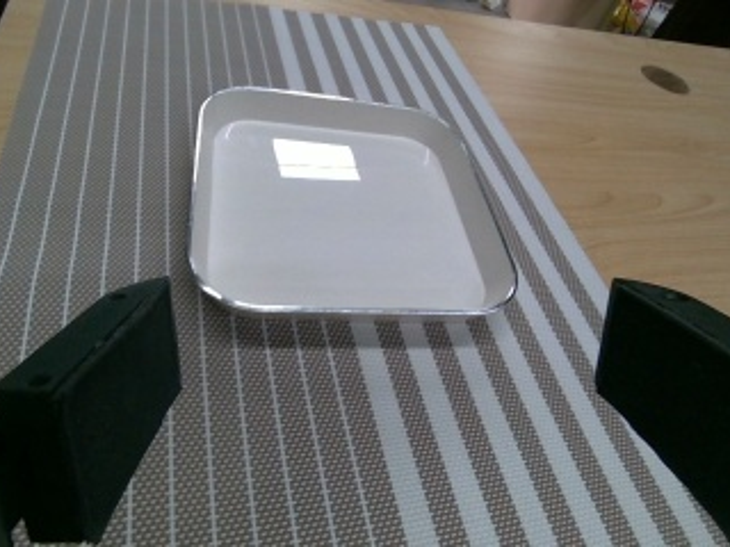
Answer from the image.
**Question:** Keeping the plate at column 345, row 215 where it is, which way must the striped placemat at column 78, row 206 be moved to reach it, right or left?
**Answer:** right

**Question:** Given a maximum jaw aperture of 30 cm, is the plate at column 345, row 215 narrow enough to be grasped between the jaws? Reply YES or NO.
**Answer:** YES

